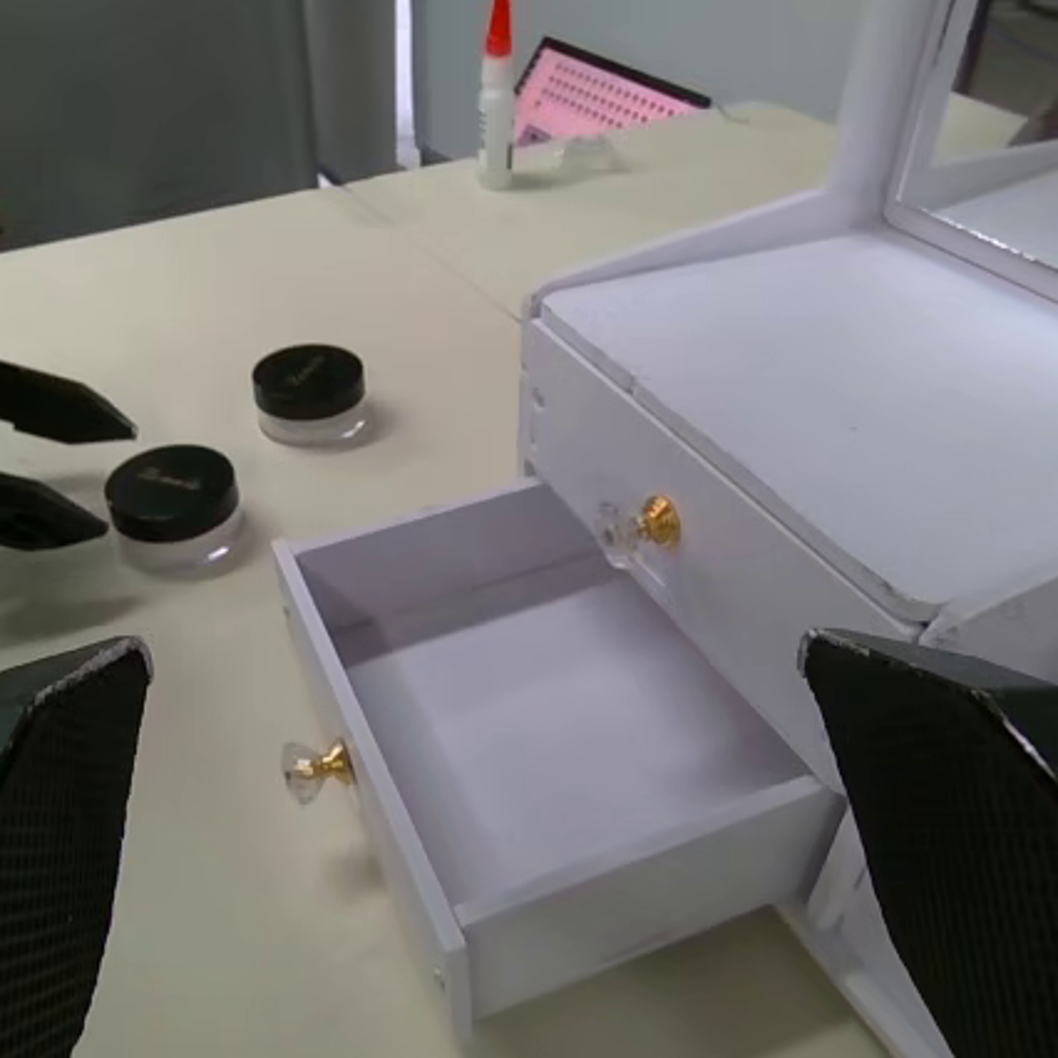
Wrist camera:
width of the compact at (x=170, y=497)? (Unit: cm) 5.0 cm
So how far is the compact at (x=170, y=497) from the knob at (x=306, y=771)? (Unit: cm) 15.7 cm
Give me the range from the camera to the knob at (x=306, y=771). (Unit: cm) 27.4 cm
distance camera the compact at (x=170, y=497)
(Unit: cm) 39.0 cm
